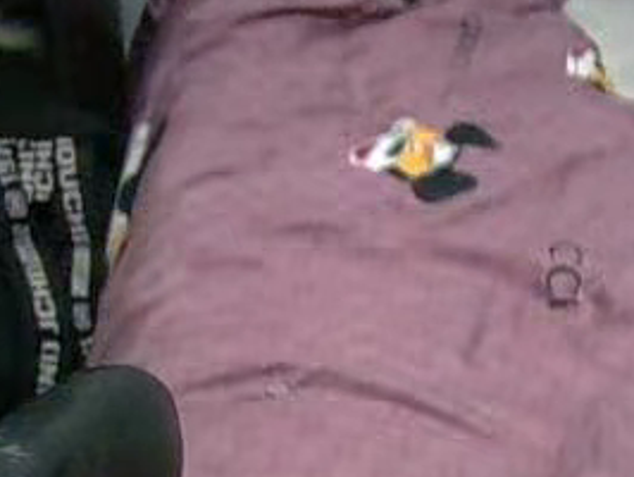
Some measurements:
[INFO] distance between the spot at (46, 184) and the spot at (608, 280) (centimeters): 72
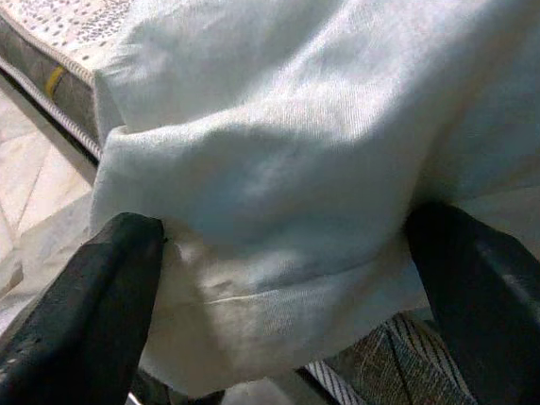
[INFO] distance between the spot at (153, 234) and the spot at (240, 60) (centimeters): 5
